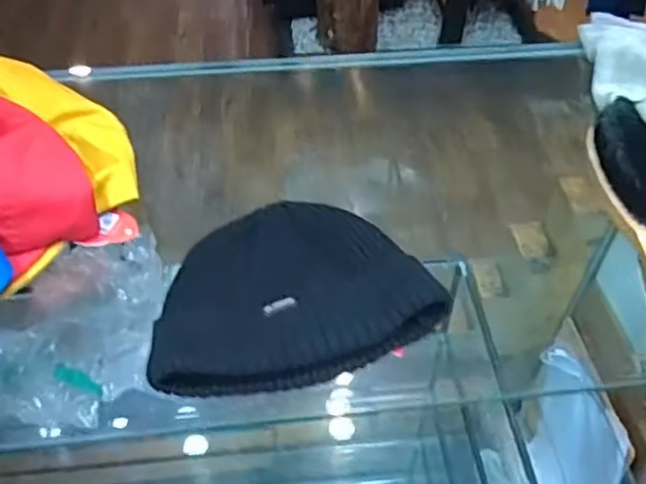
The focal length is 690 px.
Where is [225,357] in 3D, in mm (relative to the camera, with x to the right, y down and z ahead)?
(-62, 74, 437)

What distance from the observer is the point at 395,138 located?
263.2 centimetres

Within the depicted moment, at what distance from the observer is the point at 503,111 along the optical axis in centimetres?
269.7

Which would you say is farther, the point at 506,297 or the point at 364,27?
the point at 364,27

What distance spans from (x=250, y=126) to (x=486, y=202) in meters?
0.931

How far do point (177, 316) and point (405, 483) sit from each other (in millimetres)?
1151

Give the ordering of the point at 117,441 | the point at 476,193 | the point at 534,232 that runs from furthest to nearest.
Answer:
the point at 476,193
the point at 117,441
the point at 534,232

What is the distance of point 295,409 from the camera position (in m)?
1.600

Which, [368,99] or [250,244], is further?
[368,99]

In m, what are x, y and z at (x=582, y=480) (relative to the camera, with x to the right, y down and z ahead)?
(0.398, 0.365, 1.053)

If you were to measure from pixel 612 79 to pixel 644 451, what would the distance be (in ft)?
1.839

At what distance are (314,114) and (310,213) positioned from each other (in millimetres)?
2269

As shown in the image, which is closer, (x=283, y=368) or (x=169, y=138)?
(x=283, y=368)

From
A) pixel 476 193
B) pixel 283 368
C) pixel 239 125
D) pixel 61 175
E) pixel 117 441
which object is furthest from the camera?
pixel 239 125

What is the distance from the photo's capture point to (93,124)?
1.911 feet

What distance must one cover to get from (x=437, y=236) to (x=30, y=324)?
1.561 meters

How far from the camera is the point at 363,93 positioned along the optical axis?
285.9 centimetres

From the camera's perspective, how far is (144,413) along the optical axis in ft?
5.010

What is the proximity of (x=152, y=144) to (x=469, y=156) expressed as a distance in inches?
44.88

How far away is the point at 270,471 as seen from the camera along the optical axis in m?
1.581

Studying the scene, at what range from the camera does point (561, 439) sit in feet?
3.637

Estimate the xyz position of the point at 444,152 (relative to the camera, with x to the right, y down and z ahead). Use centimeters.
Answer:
(45.0, -33.1, 255.1)

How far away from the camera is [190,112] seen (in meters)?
2.617
